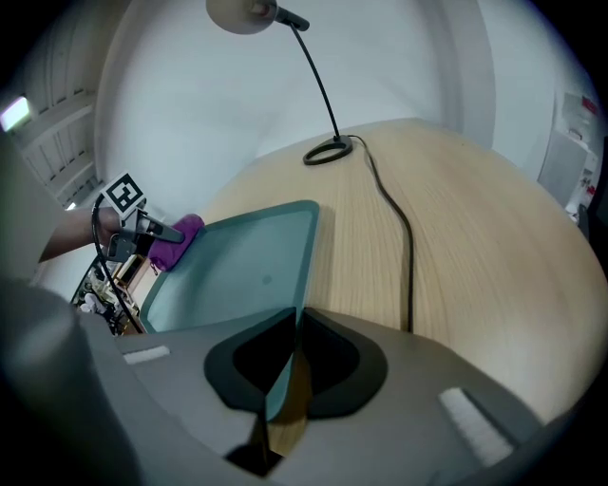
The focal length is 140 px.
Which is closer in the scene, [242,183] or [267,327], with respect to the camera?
[267,327]

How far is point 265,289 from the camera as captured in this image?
144 millimetres

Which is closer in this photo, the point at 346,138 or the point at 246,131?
the point at 346,138

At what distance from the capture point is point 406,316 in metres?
0.079

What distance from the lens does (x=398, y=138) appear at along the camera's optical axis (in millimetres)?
295

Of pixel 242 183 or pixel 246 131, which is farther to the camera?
pixel 246 131

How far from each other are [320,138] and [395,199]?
57.3 cm

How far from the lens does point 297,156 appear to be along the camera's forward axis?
1.480 ft

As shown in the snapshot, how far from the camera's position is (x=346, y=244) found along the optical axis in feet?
0.467

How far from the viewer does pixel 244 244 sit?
0.203 metres

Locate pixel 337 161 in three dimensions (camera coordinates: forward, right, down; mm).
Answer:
(300, 76, -181)

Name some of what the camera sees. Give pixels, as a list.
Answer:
- cloth (169, 254)

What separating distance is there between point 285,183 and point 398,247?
27.4 centimetres

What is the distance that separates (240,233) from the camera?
0.752 ft

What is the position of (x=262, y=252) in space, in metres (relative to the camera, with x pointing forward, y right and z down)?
(0.178, -0.053, 0.015)

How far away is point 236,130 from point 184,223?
0.787 meters

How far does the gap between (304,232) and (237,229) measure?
13.8cm

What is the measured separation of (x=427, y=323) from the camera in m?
0.069
